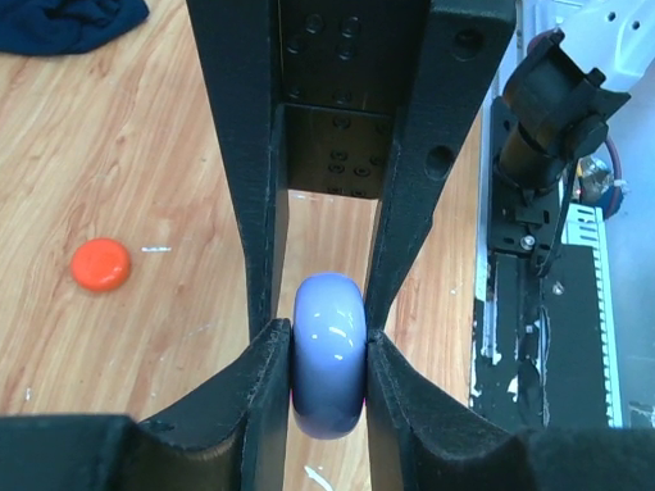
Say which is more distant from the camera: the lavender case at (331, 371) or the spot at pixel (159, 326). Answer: The spot at pixel (159, 326), it's more distant.
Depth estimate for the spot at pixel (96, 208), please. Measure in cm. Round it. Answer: Close to 48 cm.
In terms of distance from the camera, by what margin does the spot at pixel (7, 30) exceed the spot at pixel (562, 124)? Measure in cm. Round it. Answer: About 15 cm further away.
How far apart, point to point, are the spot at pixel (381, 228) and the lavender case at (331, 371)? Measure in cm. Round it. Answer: Straight line: 5 cm.
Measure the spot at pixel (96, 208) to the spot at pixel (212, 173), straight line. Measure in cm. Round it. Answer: My estimate is 11 cm.
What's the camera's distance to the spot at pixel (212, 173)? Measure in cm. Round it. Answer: Around 50 cm.
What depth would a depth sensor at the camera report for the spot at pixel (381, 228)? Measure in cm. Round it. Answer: Around 15 cm.
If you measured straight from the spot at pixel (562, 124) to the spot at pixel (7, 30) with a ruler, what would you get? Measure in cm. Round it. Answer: I'd say 57 cm.
